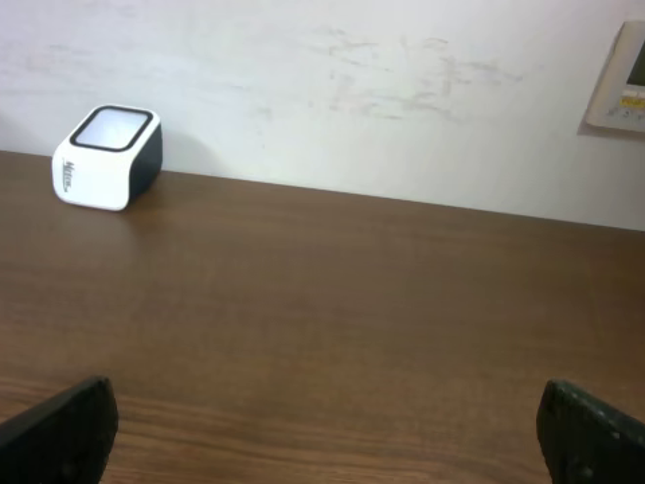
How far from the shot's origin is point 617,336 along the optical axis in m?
0.41

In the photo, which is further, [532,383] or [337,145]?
[337,145]

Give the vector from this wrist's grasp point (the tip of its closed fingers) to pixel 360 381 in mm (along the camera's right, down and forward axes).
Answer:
(28, 70, 231)

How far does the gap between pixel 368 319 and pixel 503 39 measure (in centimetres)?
41.3

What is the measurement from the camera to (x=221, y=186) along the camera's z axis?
60.6cm

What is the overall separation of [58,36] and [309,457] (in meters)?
0.59

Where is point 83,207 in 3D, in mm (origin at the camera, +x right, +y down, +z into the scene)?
(-279, -40, 510)

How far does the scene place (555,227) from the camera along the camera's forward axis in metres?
0.62

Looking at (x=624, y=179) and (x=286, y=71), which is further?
(x=624, y=179)

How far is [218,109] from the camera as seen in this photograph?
0.60 metres

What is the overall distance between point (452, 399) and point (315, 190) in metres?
0.39

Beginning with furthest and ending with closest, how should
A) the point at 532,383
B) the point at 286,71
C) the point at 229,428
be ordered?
the point at 286,71 → the point at 532,383 → the point at 229,428

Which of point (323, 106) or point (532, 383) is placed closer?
point (532, 383)

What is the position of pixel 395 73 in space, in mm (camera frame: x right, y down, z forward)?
(97, -223, 573)

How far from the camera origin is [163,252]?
0.45 m

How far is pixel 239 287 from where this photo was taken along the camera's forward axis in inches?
16.22

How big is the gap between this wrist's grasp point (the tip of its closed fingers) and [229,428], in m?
0.21

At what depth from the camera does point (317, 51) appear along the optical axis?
56.0 cm

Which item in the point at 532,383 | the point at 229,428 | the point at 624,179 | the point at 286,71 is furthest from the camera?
the point at 624,179

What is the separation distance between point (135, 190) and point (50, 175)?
0.15m

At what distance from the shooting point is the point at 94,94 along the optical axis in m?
0.59

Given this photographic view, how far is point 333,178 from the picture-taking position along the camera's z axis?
2.109 feet

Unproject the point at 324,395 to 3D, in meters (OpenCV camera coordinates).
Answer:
(0.001, 0.110, 0.311)

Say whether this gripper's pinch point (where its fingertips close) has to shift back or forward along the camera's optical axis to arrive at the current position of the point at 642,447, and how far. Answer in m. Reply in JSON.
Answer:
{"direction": "back", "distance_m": 0.030}

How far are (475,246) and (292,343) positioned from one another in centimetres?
29.1

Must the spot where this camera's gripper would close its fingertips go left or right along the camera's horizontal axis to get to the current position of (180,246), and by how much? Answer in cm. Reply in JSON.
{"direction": "left", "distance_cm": 14.9}

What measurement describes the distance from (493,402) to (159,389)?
242 millimetres
